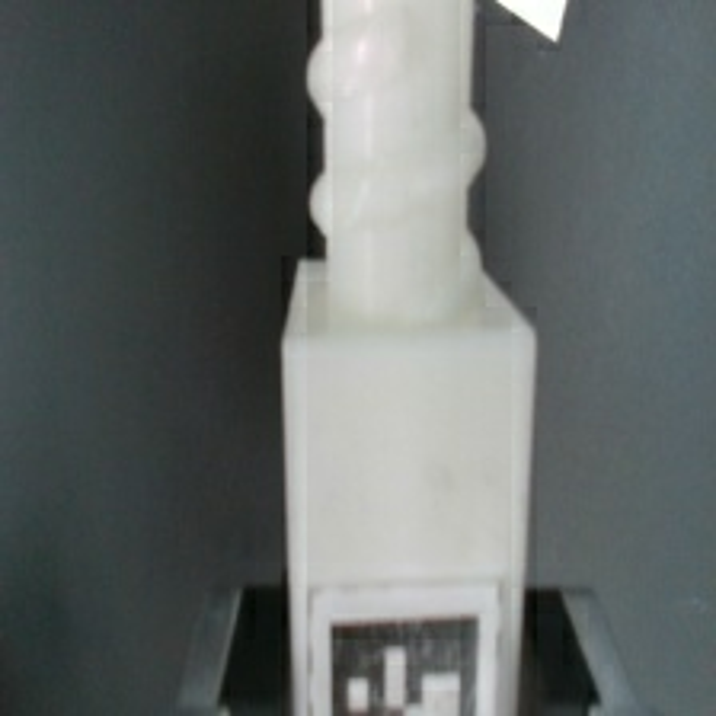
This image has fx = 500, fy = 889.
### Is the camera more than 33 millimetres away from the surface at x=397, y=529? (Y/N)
Y

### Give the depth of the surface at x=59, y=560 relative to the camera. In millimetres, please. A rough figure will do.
Around 135 millimetres

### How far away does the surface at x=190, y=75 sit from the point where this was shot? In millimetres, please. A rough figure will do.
Around 116 millimetres

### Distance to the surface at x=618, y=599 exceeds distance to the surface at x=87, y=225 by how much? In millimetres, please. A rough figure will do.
Around 23 millimetres

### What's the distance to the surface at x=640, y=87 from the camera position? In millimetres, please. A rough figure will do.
Around 121 millimetres

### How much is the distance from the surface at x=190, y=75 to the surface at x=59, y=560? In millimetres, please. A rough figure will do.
Around 81 millimetres

